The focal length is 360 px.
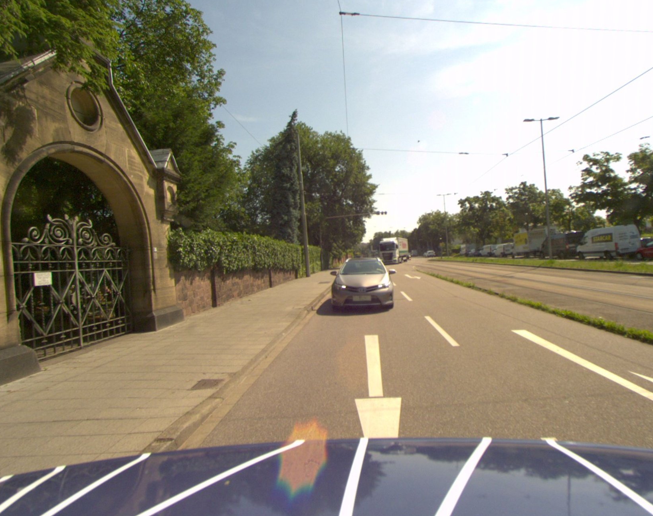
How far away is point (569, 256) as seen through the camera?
3292cm

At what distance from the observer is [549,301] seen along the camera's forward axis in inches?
406

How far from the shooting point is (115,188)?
24.9ft

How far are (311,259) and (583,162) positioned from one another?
26144 mm

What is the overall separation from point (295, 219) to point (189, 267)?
2236 cm

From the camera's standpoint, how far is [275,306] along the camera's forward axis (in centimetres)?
1199

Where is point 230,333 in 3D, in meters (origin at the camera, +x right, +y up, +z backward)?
(-2.10, -1.67, -8.40)

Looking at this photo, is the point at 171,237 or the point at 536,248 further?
the point at 536,248

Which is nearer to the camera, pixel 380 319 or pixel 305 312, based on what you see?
pixel 380 319

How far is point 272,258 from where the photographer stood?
1794 centimetres

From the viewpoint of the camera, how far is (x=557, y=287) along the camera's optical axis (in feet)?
42.3

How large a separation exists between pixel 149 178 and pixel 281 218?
2271cm

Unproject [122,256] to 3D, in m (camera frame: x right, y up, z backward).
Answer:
(-4.03, 0.04, -7.76)

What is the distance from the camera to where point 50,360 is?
21.5 ft

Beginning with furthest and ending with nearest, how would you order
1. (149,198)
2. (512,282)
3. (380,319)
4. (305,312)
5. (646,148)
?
(646,148), (512,282), (305,312), (380,319), (149,198)

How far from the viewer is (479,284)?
53.1 feet

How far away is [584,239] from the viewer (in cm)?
2934

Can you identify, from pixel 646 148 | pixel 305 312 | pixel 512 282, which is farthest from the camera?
pixel 646 148

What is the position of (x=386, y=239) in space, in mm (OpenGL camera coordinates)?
(9147, 2828, -53880)

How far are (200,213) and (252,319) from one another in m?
3.33

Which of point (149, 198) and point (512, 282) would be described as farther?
point (512, 282)

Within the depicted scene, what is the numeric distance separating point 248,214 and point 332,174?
10349mm

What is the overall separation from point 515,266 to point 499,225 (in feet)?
110
